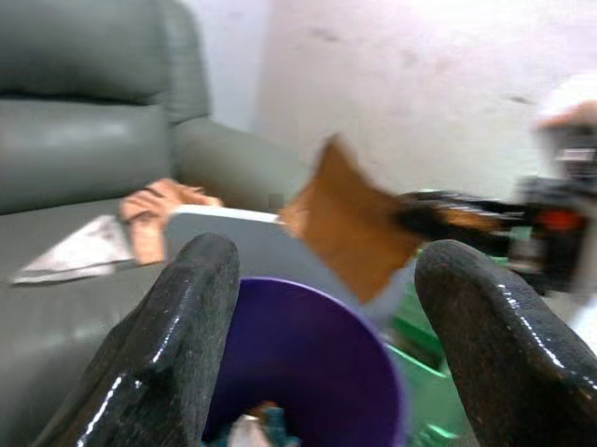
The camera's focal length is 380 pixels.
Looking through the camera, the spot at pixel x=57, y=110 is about 88.2 centimeters away.
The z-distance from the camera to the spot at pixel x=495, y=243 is 23.1 centimeters.
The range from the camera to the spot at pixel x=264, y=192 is 86.2 centimeters.
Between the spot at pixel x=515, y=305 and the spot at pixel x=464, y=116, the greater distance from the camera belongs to the spot at pixel x=464, y=116.
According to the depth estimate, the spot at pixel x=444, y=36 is 100.7 centimeters from the camera.
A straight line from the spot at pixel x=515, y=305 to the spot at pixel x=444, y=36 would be 112.5 centimeters long.
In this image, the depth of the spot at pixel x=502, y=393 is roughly 6.6 centimeters.
